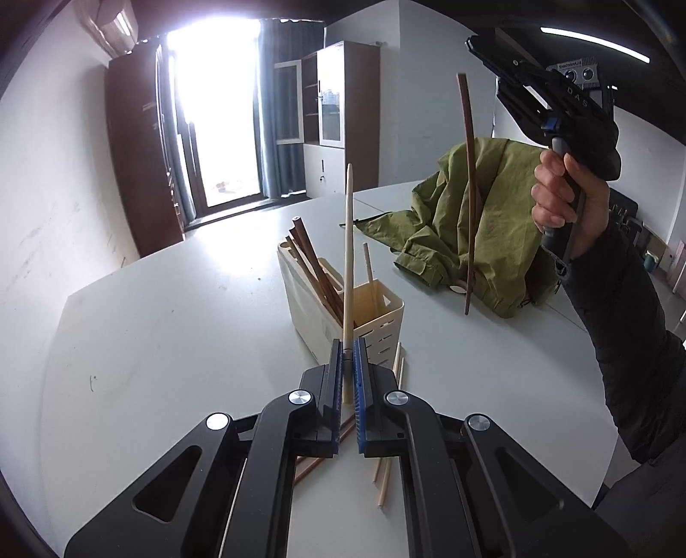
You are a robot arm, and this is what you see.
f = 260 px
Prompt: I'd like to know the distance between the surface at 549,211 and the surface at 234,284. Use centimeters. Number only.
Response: 59.2

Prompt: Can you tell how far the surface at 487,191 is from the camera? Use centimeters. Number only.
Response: 54.9

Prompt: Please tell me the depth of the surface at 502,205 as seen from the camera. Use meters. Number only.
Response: 0.503

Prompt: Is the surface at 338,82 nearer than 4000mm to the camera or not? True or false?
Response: true

